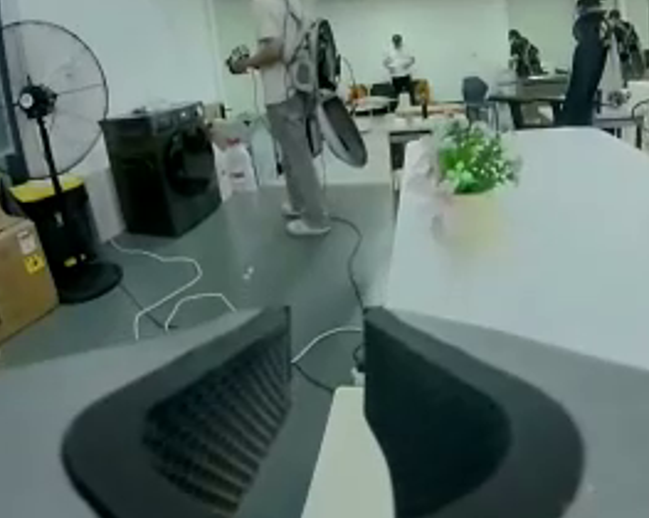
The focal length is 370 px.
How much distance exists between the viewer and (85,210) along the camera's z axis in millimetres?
2164

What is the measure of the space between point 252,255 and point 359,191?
44.46 inches

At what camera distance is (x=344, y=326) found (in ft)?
5.198

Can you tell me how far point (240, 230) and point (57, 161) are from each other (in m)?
1.215

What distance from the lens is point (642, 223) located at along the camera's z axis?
1.598ft

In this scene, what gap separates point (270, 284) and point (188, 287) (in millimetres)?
436

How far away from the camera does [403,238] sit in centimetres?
59.7

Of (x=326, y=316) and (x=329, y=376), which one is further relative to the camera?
(x=326, y=316)

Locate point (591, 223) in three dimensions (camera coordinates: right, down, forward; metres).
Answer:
(0.422, -0.030, 0.524)

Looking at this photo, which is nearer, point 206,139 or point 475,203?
point 475,203

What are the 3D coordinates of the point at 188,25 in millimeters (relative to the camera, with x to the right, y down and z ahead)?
(-1452, -2307, 3136)

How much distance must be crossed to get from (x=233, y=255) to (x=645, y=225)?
202.8 centimetres

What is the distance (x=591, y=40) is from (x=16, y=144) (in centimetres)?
363.7

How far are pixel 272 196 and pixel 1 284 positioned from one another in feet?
6.639

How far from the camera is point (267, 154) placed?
3.916 m

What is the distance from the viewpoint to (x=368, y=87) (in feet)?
17.748

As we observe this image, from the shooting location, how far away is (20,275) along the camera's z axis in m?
1.575

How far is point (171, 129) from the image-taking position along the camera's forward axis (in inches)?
89.01

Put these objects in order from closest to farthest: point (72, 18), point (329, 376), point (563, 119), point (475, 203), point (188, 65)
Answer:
1. point (475, 203)
2. point (329, 376)
3. point (563, 119)
4. point (72, 18)
5. point (188, 65)

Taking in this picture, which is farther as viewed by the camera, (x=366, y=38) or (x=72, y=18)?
(x=366, y=38)

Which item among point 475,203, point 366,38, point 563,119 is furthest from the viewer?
point 366,38

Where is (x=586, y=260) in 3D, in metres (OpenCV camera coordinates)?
(0.347, 0.023, 0.451)

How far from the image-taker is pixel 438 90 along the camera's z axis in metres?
5.107
